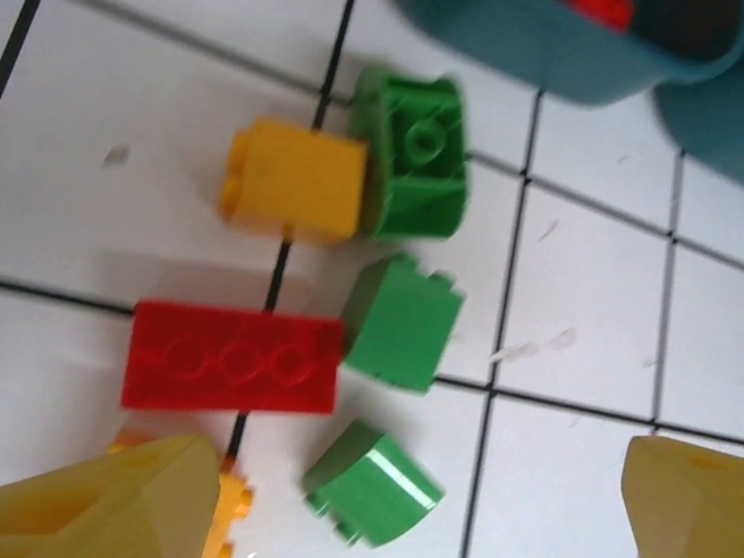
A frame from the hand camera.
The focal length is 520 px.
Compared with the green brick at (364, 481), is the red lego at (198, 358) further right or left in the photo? left
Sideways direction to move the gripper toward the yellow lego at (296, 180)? left
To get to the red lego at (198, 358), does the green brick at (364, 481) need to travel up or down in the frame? up
